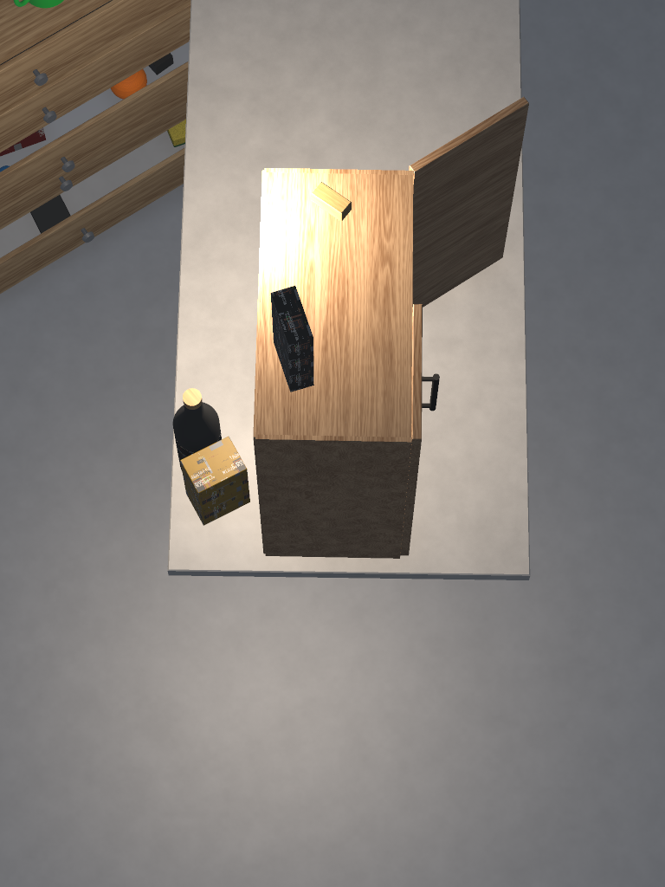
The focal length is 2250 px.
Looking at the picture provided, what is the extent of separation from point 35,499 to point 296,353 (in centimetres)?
170.5

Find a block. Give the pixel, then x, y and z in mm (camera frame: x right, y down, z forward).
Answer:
[331,201], at (-2, -361, 3350)

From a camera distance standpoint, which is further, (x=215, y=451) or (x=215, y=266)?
(x=215, y=266)

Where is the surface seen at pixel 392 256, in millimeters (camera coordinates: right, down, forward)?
(90, -278, 3350)

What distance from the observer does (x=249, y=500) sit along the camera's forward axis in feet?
12.45

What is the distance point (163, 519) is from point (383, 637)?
0.53 meters

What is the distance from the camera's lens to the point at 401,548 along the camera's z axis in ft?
12.25

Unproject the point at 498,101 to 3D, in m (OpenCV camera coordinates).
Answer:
(0.301, -0.619, 4.074)

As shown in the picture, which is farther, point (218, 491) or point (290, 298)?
point (218, 491)

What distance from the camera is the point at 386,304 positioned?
3.32 meters

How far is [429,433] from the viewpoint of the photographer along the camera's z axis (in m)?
3.85

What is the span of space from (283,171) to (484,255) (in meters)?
0.61

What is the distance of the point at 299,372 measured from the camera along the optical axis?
126.53 inches

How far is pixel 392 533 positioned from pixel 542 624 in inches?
42.35

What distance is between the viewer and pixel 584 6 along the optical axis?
515.2 centimetres

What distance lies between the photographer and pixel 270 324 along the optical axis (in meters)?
3.31

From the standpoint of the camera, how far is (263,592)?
4.66m

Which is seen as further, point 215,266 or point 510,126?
point 215,266
